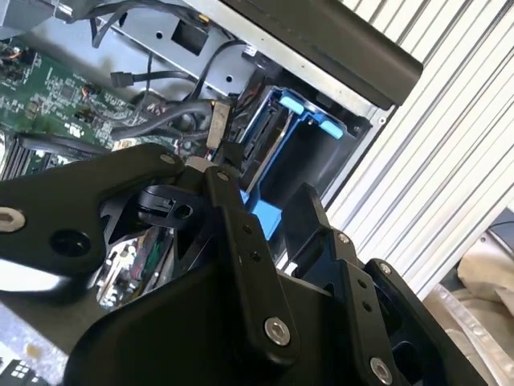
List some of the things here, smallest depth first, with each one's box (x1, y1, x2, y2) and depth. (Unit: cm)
black cable connector: [111, 72, 134, 88]; 29.2 cm
green circuit board: [0, 39, 201, 158]; 32.2 cm

